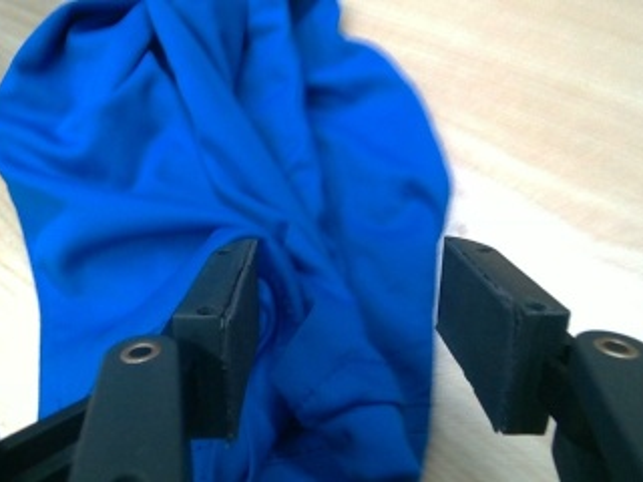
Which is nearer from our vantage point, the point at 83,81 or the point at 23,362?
the point at 23,362

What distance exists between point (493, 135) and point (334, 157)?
61mm

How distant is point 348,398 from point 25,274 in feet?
0.433

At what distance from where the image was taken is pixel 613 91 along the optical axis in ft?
0.557

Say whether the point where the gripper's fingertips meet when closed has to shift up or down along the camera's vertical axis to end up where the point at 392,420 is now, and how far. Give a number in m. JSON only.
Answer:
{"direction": "down", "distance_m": 0.032}

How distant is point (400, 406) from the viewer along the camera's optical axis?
0.101 metres

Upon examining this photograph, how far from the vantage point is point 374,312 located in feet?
0.393

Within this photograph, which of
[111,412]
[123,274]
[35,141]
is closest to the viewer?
[111,412]

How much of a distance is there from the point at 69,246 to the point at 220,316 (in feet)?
0.301

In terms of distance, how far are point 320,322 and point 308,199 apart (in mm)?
47

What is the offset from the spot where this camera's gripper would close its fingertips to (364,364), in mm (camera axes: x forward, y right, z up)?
(-7, 4, -21)

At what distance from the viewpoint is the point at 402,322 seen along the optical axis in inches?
4.57

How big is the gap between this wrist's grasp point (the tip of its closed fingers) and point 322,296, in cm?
1.2

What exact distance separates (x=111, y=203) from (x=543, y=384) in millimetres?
132

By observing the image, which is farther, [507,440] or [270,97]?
[270,97]

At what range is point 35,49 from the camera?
0.178m

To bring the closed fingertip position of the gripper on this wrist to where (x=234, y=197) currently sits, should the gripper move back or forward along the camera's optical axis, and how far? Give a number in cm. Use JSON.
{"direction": "forward", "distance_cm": 2.6}

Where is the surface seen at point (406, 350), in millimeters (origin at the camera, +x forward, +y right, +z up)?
(111, 22, -28)

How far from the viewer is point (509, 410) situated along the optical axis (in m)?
0.073

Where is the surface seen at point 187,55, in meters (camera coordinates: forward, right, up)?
(0.161, -0.050, 0.069)

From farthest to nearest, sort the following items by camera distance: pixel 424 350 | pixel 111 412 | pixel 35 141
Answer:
pixel 35 141 > pixel 424 350 > pixel 111 412

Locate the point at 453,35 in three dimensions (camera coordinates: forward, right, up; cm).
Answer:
(19.4, 5.8, 9.1)

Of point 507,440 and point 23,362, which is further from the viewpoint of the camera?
point 23,362

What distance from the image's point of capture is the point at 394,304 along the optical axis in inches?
4.74

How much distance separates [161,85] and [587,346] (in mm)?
163

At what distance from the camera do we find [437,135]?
0.167 metres

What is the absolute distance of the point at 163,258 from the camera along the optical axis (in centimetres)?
13.9
